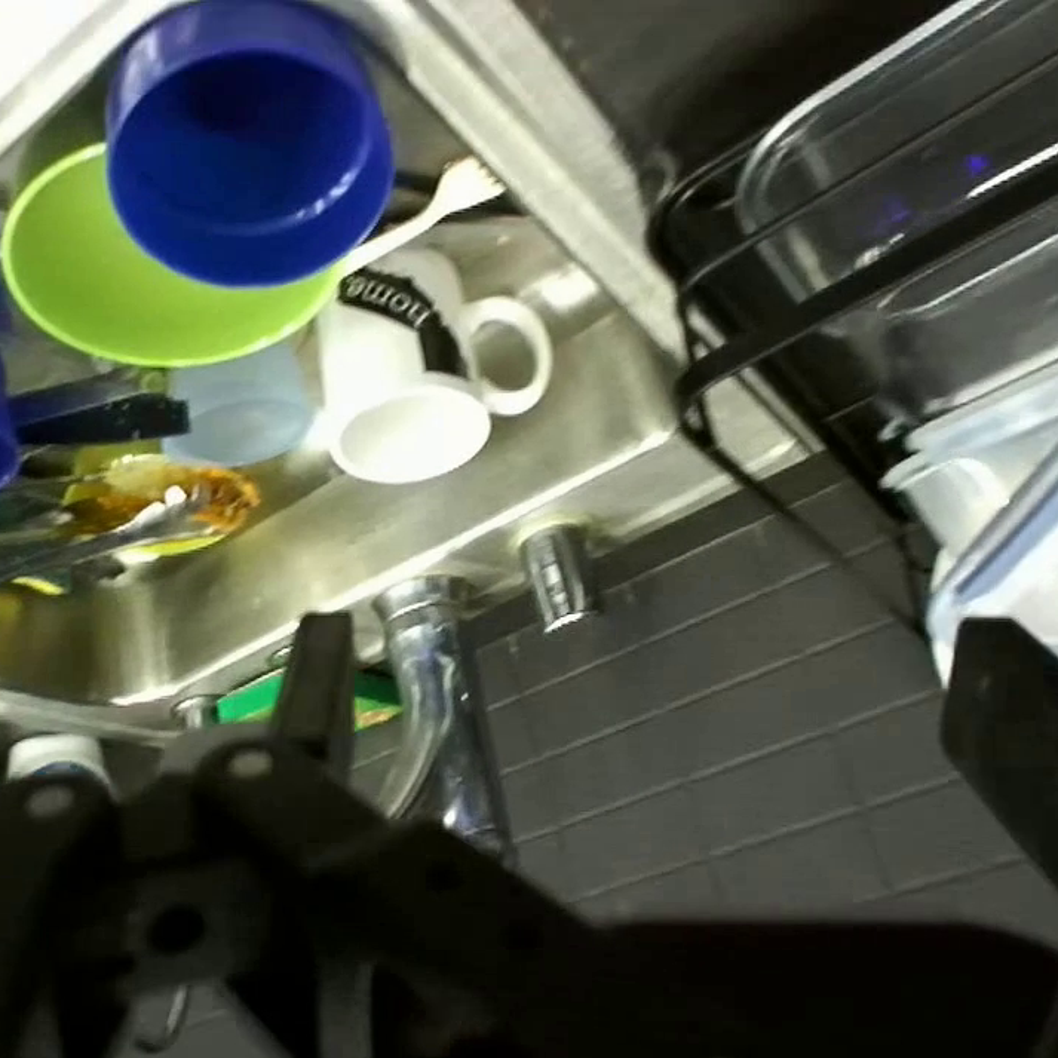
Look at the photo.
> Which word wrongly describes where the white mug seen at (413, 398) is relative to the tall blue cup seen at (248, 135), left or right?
Left.
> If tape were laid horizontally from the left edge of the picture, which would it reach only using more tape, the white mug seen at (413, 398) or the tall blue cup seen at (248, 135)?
The white mug.
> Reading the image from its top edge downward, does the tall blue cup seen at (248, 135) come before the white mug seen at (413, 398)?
Yes.
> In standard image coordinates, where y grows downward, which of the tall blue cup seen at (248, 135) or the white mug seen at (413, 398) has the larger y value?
The white mug.
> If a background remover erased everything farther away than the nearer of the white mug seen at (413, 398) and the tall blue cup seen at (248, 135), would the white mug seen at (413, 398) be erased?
Yes.
